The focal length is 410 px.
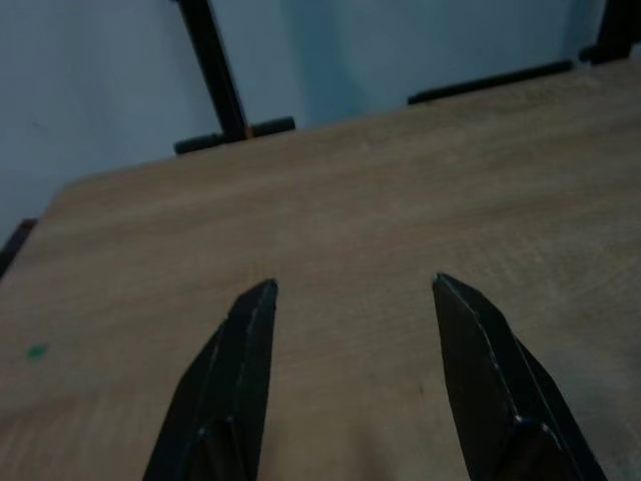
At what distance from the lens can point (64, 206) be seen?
45.0 centimetres

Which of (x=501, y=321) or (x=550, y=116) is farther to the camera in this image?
(x=550, y=116)

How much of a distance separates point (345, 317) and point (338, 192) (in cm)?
15.0

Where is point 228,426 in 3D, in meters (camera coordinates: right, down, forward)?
(-0.015, 0.030, 0.065)

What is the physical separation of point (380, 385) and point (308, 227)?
161 millimetres

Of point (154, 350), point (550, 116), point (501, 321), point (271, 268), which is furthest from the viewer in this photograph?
point (550, 116)

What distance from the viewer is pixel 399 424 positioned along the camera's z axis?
8.55 inches

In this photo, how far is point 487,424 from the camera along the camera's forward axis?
7.2 cm

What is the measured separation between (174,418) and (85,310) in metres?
0.301

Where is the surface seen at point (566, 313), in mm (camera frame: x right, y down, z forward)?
(153, 48, 255)

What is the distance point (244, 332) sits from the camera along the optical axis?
0.082 meters

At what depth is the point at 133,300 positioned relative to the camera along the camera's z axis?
321 mm

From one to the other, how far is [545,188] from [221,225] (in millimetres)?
289

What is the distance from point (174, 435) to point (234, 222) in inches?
12.88

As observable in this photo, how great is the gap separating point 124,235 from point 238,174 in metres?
0.132

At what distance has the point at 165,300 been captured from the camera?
0.316 m

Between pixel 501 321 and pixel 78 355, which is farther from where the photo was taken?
pixel 78 355

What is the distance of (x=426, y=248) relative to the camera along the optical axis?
12.56 inches

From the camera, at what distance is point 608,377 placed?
22.0 centimetres

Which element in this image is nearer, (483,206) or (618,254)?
(618,254)

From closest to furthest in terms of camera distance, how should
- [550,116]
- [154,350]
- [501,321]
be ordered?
[501,321] → [154,350] → [550,116]

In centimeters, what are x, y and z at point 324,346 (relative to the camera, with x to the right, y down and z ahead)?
(0.2, 7.0, 26.3)

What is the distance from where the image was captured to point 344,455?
8.22 inches
